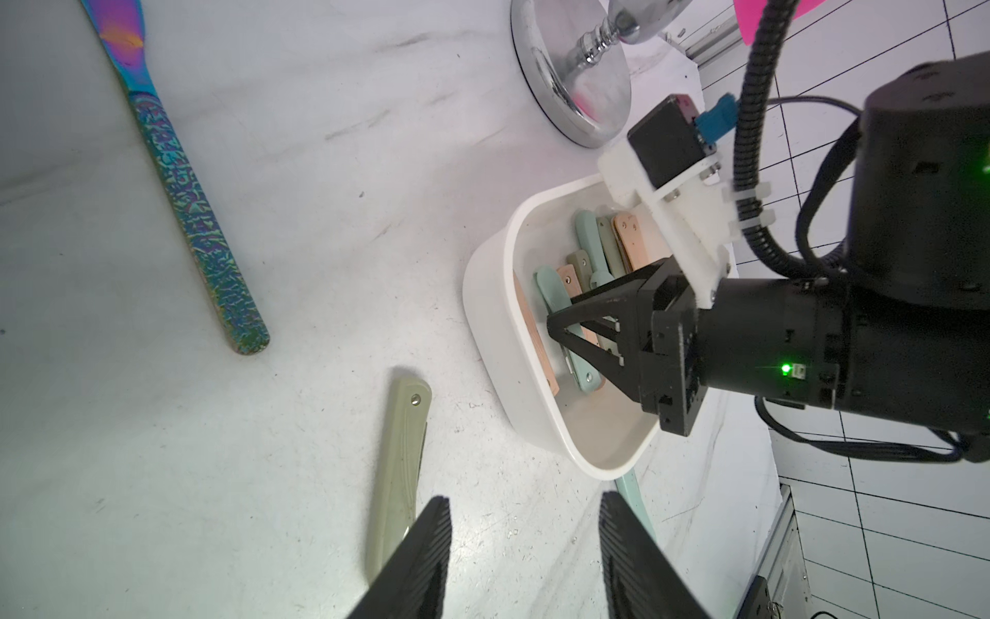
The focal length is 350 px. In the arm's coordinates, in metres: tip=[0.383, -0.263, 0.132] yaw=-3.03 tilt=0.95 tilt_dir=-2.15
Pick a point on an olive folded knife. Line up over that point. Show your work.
Olive folded knife: at (400, 472)
Where the gripper would land: (512, 507)
Offset right in the image ≈ 0.013 m, ignoring height (the point only appears left of the landing spot because of the viewpoint)
Offset up in the image ≈ -0.009 m, ignoring height (the point only appears above the landing spot because of the viewpoint)
Image right, in the arm's axes = (cos(yaw), sin(yaw)) = (cos(-3.03), sin(-3.03)) = (-0.994, -0.111)
Image up, in the arm's axes = (-sin(yaw), cos(yaw)) = (0.111, -0.994)
Move = offset right · image right + offset up · image up = 0.013 · (-0.994, -0.111) + (-0.009) · (0.111, -0.994) = (-0.014, 0.008) m
New position = tip + move = (0.383, -0.263) + (-0.014, 0.008) = (0.369, -0.255) m
Length of the move = √((-0.014)² + 0.008²) = 0.016 m
Lined up to begin with (within 0.02 m)? 0.016 < 0.02, so yes
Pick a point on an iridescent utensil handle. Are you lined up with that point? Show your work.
Iridescent utensil handle: at (187, 199)
Where the gripper would land: (512, 507)
Offset right in the image ≈ -0.082 m
Offset up in the image ≈ 0.101 m
Image right, in the arm's axes = (cos(yaw), sin(yaw)) = (cos(-3.03), sin(-3.03)) = (-0.994, -0.111)
Image up, in the arm's axes = (-sin(yaw), cos(yaw)) = (0.111, -0.994)
Move = offset right · image right + offset up · image up = -0.082 · (-0.994, -0.111) + 0.101 · (0.111, -0.994) = (0.093, -0.091) m
New position = tip + move = (0.383, -0.263) + (0.093, -0.091) = (0.476, -0.354) m
Length of the move = √(0.093² + (-0.091)²) = 0.130 m
Lined up (within 0.02 m)? 0.130 ≥ 0.02, so no
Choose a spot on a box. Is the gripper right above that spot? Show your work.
Box: at (481, 299)
Where the gripper would land: (512, 507)
Offset right in the image ≈ 0.043 m, ignoring height (the point only appears left of the landing spot because of the viewpoint)
Offset up in the image ≈ 0.075 m
Image right, in the arm's axes = (cos(yaw), sin(yaw)) = (cos(-3.03), sin(-3.03)) = (-0.994, -0.111)
Image up, in the arm's axes = (-sin(yaw), cos(yaw)) = (0.111, -0.994)
Move = offset right · image right + offset up · image up = 0.043 · (-0.994, -0.111) + 0.075 · (0.111, -0.994) = (-0.034, -0.079) m
New position = tip + move = (0.383, -0.263) + (-0.034, -0.079) = (0.349, -0.342) m
Length of the move = √((-0.034)² + (-0.079)²) = 0.086 m
Lined up (within 0.02 m)? 0.086 ≥ 0.02, so no
